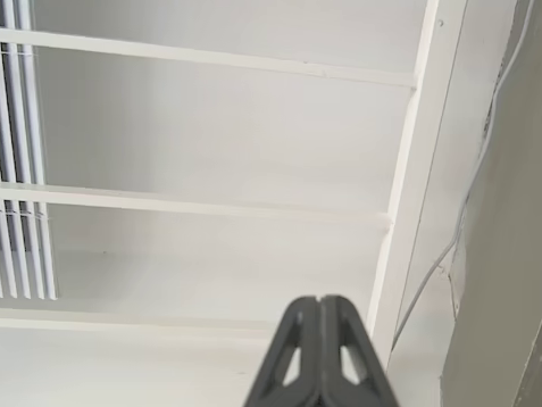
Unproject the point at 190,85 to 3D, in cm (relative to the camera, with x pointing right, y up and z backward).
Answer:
(-13.1, 19.3, -95.8)

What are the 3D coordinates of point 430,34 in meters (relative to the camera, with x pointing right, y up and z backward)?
(0.198, 0.208, -0.704)

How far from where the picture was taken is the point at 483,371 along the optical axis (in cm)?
83.3

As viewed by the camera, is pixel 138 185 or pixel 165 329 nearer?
pixel 165 329

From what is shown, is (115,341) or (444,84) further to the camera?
(115,341)

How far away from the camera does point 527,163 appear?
30.36 inches

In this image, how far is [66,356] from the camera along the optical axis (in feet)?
3.146

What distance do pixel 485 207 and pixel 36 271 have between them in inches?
28.49

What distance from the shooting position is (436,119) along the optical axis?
732mm

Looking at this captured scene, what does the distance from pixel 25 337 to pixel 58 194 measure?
0.357m

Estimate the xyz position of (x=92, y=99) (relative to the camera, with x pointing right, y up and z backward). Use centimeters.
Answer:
(-29.1, 16.9, -95.8)

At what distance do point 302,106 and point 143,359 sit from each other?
52.0 centimetres

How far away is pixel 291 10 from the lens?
92.8 centimetres

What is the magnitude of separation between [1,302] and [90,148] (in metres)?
0.294

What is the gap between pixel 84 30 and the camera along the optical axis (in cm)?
92.3

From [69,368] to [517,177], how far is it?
78.8 centimetres

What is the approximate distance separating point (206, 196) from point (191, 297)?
0.191m

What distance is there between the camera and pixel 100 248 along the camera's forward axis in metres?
1.031

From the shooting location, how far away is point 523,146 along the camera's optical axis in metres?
0.790

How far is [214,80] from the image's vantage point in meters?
0.946

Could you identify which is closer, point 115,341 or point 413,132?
point 413,132
